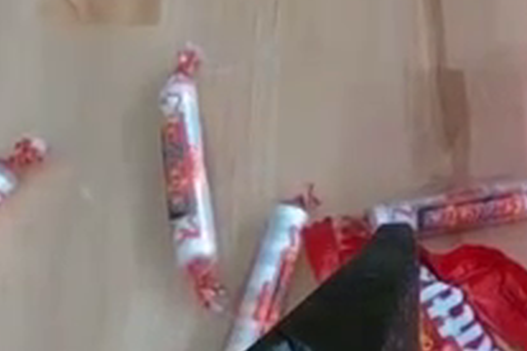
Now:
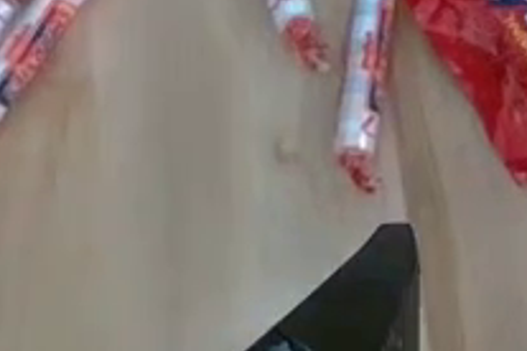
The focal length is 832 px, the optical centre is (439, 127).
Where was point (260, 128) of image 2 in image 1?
out of view
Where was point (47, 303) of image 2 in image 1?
out of view
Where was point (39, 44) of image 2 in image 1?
out of view
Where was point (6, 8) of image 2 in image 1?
out of view
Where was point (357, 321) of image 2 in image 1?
on the gripper
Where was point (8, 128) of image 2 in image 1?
out of view
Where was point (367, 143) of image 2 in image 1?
out of view
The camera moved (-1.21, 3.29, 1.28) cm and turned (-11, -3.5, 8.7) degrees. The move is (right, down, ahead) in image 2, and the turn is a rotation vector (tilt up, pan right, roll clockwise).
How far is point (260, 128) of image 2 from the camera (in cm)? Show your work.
Match in image 1: out of view, so can't triangulate
Depth ≈ 24.9 cm
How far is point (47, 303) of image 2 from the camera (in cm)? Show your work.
Match in image 1: out of view, so can't triangulate
Depth ≈ 23.4 cm
